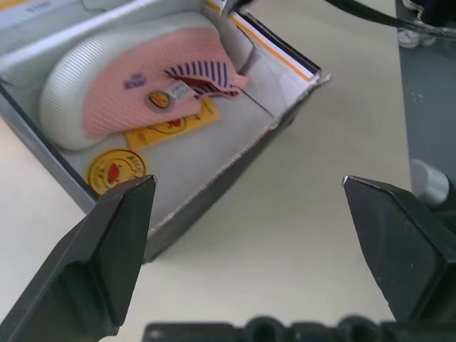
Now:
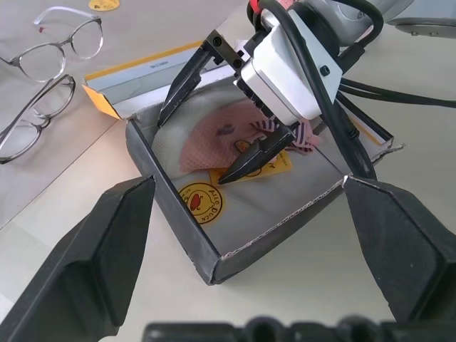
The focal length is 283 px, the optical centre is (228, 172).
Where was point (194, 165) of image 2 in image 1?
[103, 129]
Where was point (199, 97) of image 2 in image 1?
[92, 43]
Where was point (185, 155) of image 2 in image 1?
[89, 119]
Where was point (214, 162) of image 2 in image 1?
[128, 122]
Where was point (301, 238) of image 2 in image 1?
[237, 191]
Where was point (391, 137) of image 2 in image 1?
[318, 69]
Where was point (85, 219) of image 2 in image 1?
on the gripper
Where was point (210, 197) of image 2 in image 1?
[130, 165]
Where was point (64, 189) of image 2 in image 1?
out of view
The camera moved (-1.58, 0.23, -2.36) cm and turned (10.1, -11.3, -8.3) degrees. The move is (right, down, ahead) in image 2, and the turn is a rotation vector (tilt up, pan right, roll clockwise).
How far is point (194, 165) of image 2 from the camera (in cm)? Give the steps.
Match in image 1: (103, 129)
Lens distortion: small
Without the rotation = (103, 129) rotated by (-10.1, 11.3, 8.3) degrees = (170, 168)
Parallax in x = 170 - 194 = -24 px
Pixels from centre = 170 - 228 = -58 px
Depth = (focal length * move right - pixels from centre * move ahead) / parallax = (283 * (-1.58) - (-58) * (-2.36)) / (-24) = (-447.14 - 136.88) / (-24) = -584.02 / (-24) = 24.3 cm
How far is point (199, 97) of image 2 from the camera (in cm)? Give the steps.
Match in image 1: (92, 43)
Lens distortion: small
Without the rotation = (92, 43) rotated by (-10.1, 11.3, 8.3) degrees = (175, 93)
Parallax in x = 175 - 199 = -24 px
Pixels from centre = 175 - 228 = -53 px
Depth = (focal length * move right - pixels from centre * move ahead) / parallax = (283 * (-1.58) - (-53) * (-2.36)) / (-24) = (-447.14 - 125.08) / (-24) = -572.22 / (-24) = 23.8 cm
